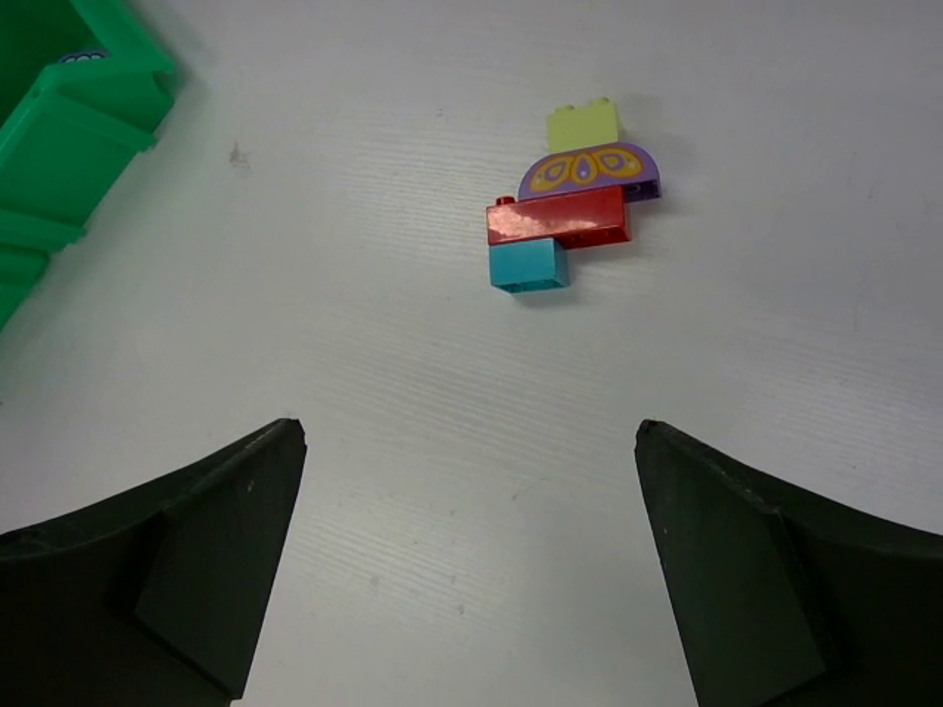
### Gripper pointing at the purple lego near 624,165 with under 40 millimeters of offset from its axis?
no

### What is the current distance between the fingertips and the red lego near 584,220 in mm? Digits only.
146

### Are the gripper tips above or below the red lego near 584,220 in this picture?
below

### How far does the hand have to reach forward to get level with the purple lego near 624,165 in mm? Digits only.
146

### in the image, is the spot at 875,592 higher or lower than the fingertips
lower

